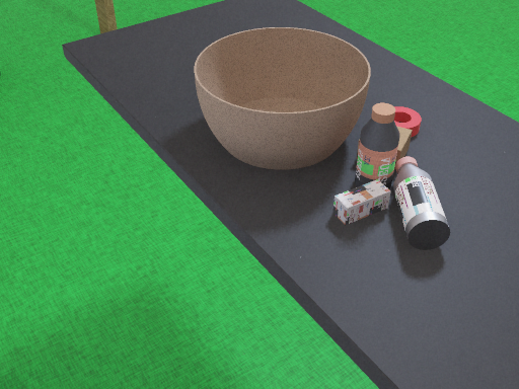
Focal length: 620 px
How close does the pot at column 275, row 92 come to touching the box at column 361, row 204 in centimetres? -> 8 centimetres
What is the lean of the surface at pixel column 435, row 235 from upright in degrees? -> 0°
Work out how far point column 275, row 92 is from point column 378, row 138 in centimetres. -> 29 centimetres
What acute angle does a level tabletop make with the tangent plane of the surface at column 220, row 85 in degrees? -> 72°
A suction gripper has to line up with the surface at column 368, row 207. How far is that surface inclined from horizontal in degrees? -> 90°
